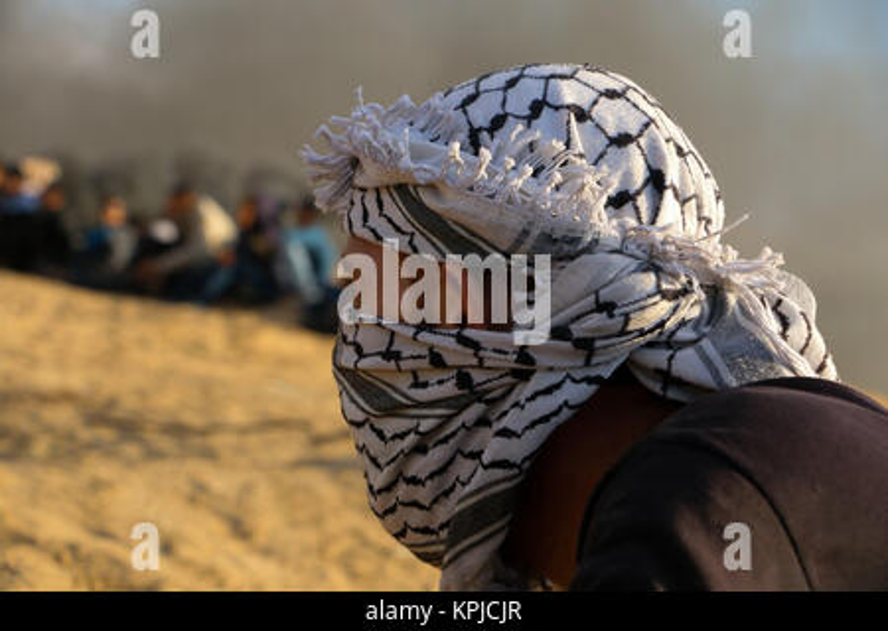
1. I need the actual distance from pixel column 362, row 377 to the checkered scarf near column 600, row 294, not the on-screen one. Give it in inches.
6.2
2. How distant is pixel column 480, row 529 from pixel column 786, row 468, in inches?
7.3
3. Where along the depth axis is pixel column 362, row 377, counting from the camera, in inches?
38.8
